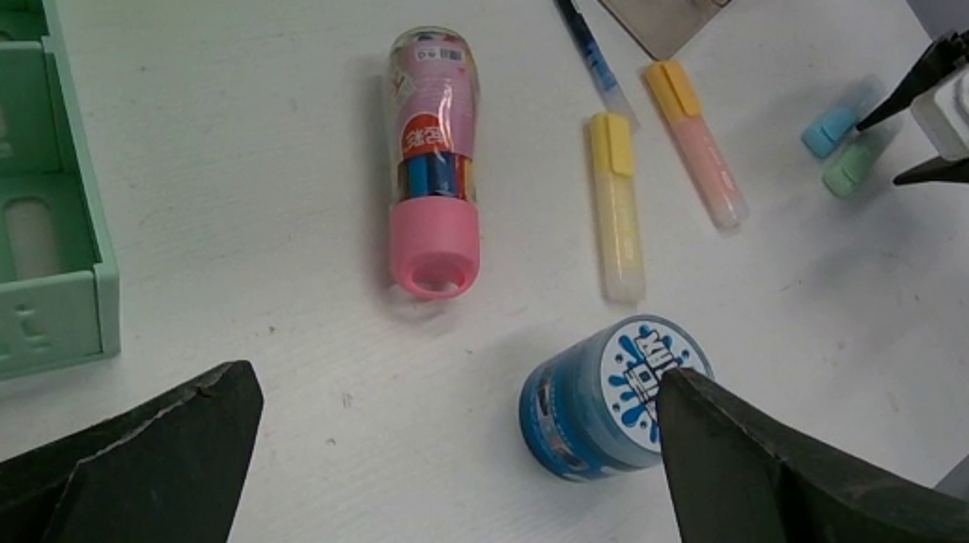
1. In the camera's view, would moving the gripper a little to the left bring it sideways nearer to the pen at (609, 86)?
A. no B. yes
A
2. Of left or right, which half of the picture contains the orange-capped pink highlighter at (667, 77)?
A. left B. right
B
